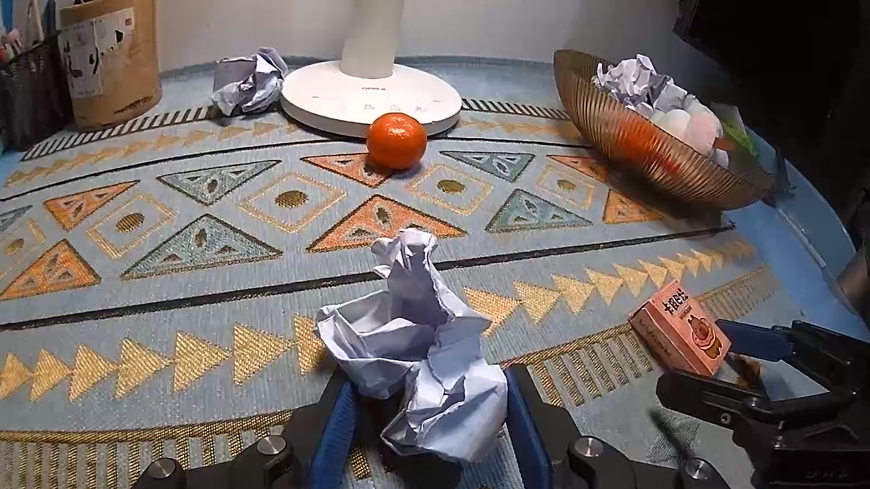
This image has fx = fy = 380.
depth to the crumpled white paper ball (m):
0.113
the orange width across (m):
0.039
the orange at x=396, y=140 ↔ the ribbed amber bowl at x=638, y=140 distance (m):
0.186
